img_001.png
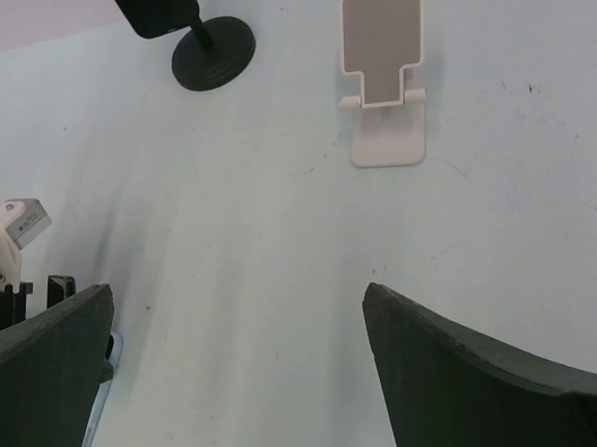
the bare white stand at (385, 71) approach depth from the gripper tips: 0.25 m
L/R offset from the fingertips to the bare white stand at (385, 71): 0.12 m to the right
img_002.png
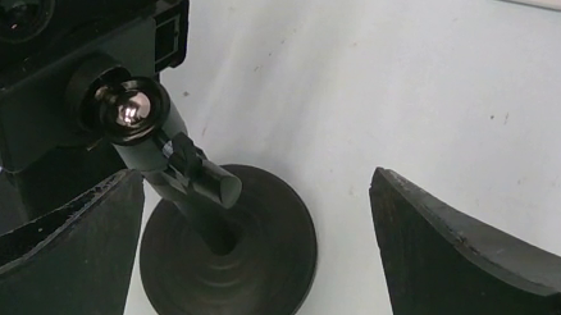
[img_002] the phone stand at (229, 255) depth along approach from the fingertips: 0.05 m
